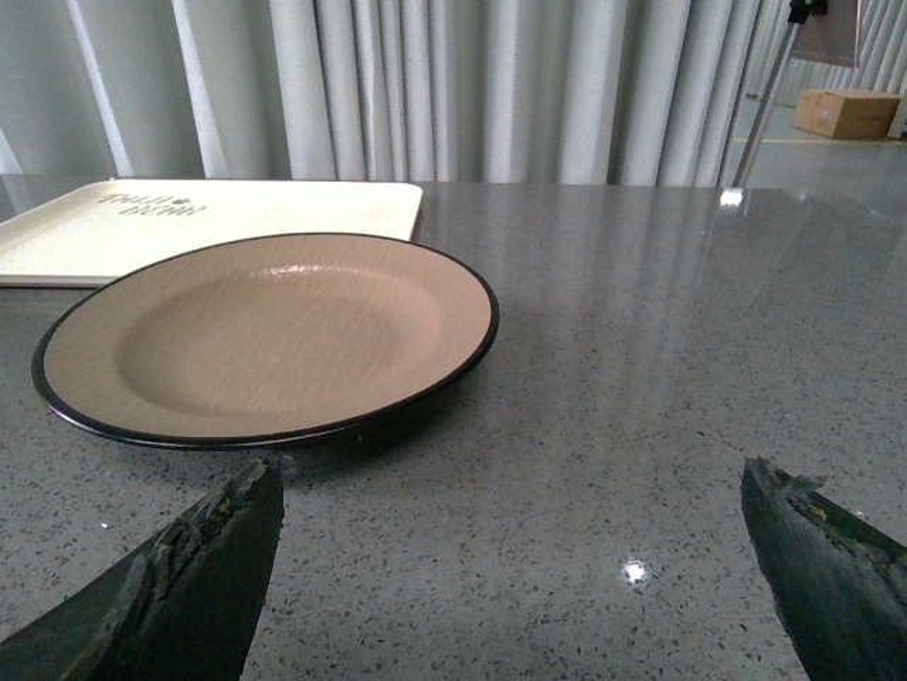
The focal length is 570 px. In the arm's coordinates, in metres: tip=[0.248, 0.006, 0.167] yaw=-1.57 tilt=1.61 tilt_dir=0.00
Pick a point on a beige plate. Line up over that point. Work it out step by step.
Beige plate: at (271, 334)
Spot straight below the gripper: below the image
Gap right in the image ~ -0.118 m
Gap up in the image ~ 0.219 m
Image right, in the arm's axes = (cos(yaw), sin(yaw)) = (cos(-1.57), sin(-1.57)) = (0.001, -1.000)
Image up, in the arm's axes = (-sin(yaw), cos(yaw)) = (1.000, 0.001)
Move = gap right * image right + gap up * image up = -0.118 * (0.001, -1.000) + 0.219 * (1.000, 0.001) = (0.219, 0.118) m
Goal = tip + move = (0.248, 0.006) + (0.219, 0.118) = (0.467, 0.124) m
Length of the move = sqrt(0.219**2 + 0.118**2) = 0.249 m
Lined up before the move (within 0.02 m)? 0.249 >= 0.02, so no
